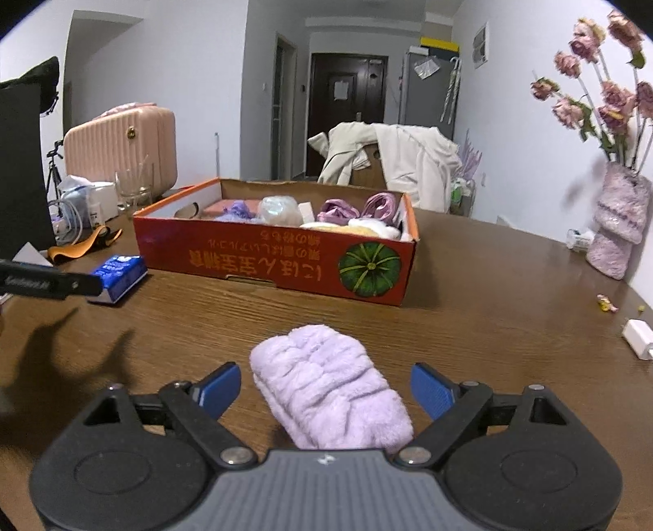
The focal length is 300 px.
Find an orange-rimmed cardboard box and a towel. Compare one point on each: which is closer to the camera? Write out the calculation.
Orange-rimmed cardboard box: at (361, 268), depth ~ 28.1 cm
Towel: at (320, 384), depth ~ 15.5 cm
Comparison: 15.5 < 28.1
Closer: towel
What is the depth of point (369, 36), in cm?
327.7
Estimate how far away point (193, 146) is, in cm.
254.6
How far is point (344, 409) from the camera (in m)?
0.15
